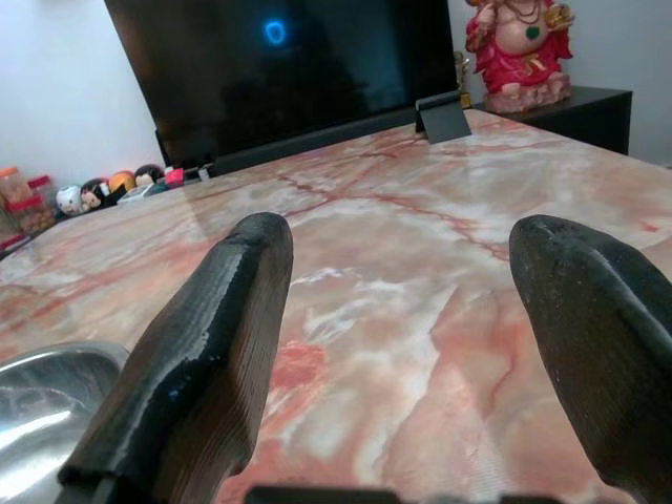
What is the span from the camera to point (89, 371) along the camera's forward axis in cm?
24.4

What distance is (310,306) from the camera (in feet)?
1.048

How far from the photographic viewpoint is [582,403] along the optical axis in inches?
2.87

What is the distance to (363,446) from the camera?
0.649 feet

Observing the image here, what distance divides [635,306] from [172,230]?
0.604 meters

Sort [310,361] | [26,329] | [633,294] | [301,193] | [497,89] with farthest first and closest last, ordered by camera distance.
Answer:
[497,89], [301,193], [26,329], [310,361], [633,294]

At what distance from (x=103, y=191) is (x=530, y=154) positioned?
1.556 m

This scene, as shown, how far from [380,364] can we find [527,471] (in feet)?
0.308

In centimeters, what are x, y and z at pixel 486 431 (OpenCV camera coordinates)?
(6.8, 8.3, 18.9)

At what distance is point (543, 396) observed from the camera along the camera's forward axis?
7.79 inches

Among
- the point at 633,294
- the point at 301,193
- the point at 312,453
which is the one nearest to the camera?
the point at 633,294

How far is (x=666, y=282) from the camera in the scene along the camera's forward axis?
0.064 meters

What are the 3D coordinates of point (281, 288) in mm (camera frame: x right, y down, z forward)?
(-12, 9, 92)

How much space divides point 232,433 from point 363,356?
197 millimetres

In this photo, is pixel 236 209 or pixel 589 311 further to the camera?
pixel 236 209

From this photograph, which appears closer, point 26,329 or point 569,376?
point 569,376

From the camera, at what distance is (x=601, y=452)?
0.226 ft

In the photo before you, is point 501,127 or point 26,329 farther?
point 501,127

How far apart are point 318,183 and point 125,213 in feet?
1.297

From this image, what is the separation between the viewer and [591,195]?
14.35 inches

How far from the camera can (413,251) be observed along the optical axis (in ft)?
1.166

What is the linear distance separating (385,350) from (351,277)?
98 millimetres

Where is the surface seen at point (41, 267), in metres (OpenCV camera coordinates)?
(-0.428, 0.031, 0.611)
